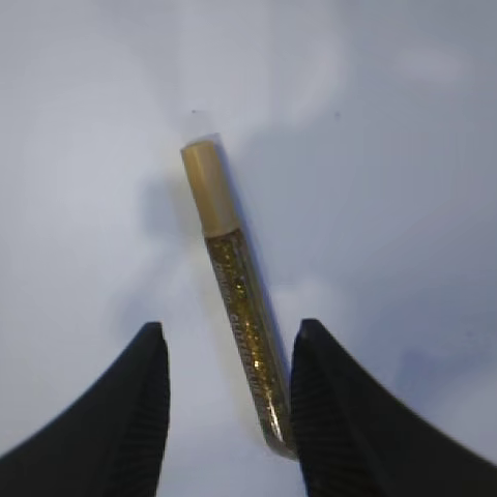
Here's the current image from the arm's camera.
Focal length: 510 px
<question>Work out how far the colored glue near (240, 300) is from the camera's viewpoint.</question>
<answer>0.181m</answer>
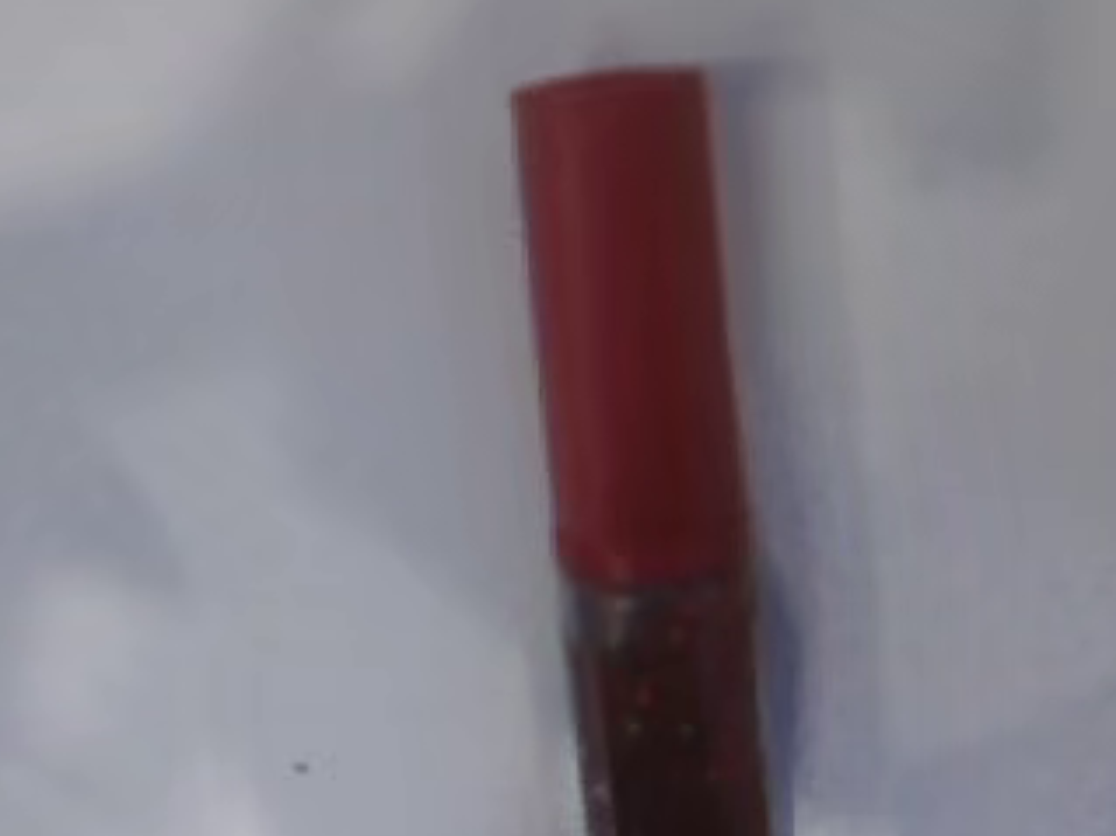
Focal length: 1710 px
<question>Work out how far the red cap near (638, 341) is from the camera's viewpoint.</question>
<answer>0.109m</answer>
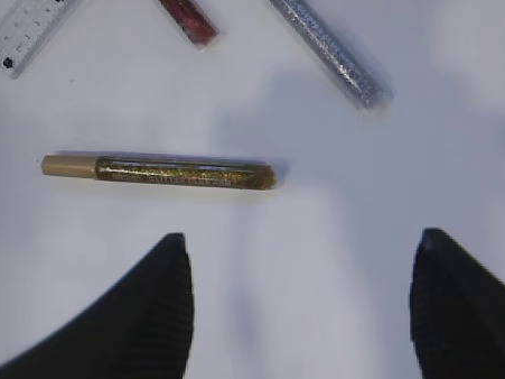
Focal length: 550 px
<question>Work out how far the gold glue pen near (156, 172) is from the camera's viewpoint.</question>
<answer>0.298m</answer>
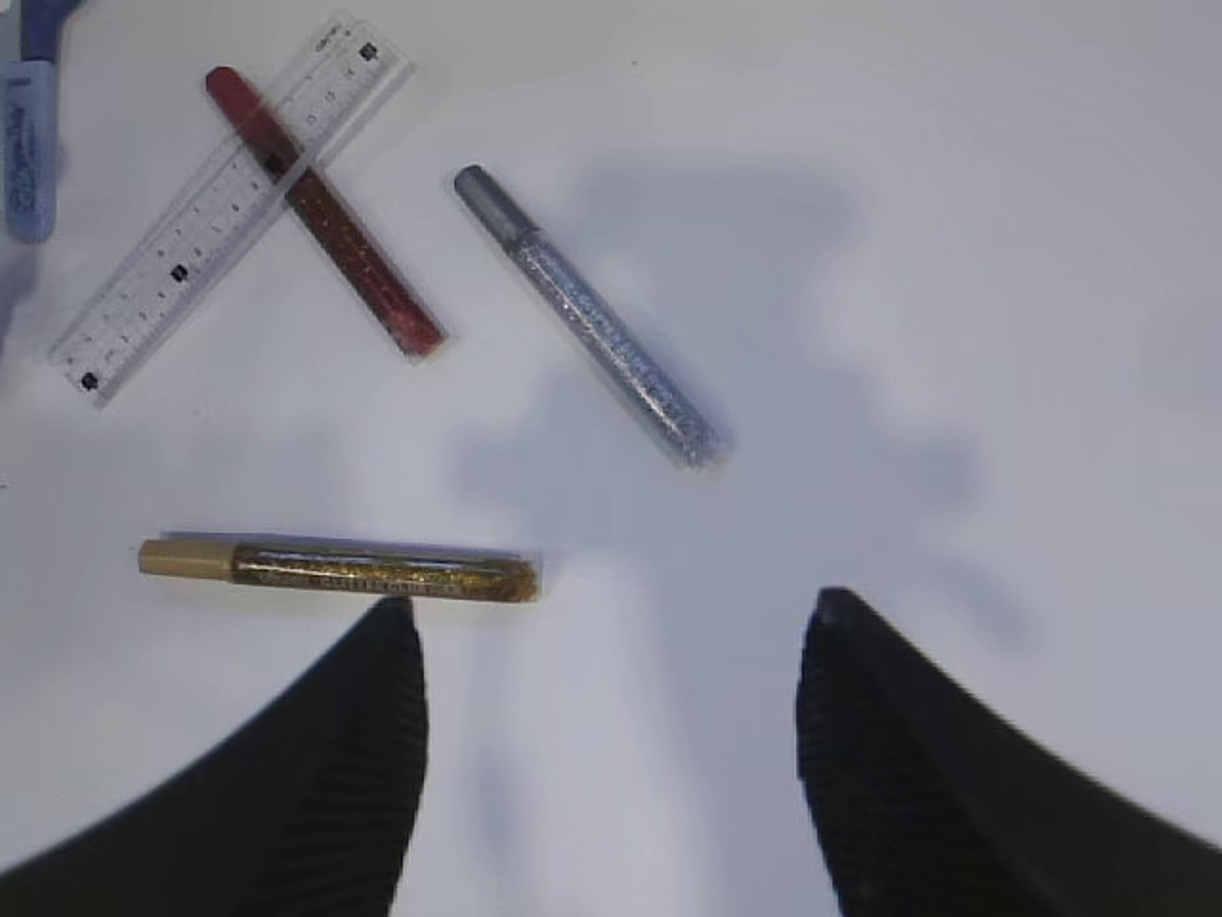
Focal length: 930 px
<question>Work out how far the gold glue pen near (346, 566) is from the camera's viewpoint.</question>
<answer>0.300m</answer>
